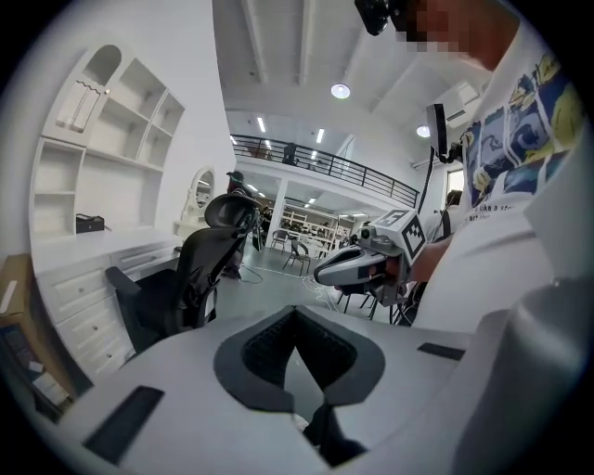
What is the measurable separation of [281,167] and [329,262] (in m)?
4.783

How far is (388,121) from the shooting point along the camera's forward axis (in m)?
4.117

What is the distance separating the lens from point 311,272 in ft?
10.762

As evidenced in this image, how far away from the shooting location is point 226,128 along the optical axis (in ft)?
6.101

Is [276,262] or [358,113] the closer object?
[276,262]

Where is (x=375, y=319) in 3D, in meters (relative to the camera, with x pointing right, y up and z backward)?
(1.215, -1.274, -1.764)

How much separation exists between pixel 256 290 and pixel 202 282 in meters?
1.348

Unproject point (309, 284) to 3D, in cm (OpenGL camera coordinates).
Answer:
(27.3, -93.2, -258.6)

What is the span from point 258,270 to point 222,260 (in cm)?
193.2

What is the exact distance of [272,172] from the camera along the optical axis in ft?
14.495

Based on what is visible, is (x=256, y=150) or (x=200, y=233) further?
(x=256, y=150)

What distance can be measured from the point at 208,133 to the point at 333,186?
154.41 inches

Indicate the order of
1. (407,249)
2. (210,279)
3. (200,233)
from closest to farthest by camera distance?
(407,249) → (200,233) → (210,279)

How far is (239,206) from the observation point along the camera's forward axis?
1.822 ft

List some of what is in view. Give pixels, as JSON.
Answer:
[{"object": "chair", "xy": [190, 277]}]

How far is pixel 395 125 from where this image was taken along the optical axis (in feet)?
13.577

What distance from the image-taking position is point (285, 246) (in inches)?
184.32

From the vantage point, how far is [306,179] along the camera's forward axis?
4.445 m
